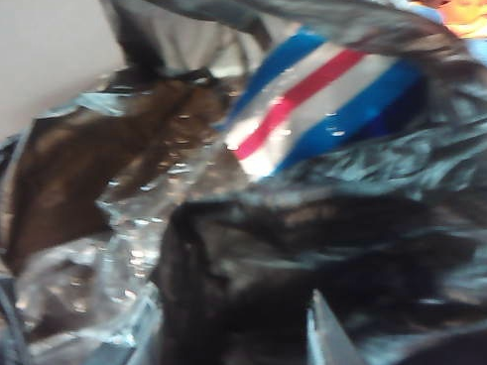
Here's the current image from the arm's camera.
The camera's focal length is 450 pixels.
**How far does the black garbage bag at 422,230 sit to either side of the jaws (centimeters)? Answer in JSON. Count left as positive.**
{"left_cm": -5.2}

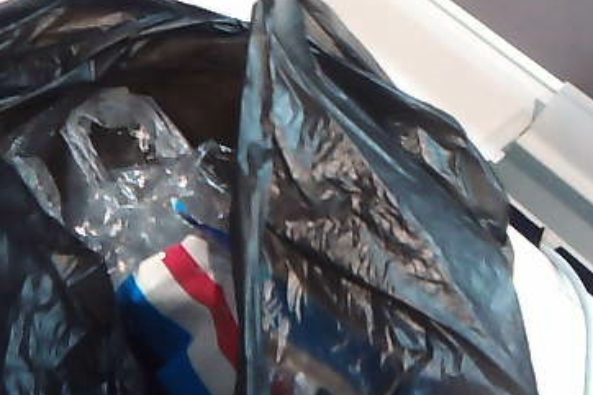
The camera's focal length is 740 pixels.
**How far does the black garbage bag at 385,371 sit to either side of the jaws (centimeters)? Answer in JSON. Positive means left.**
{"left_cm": -4.1}

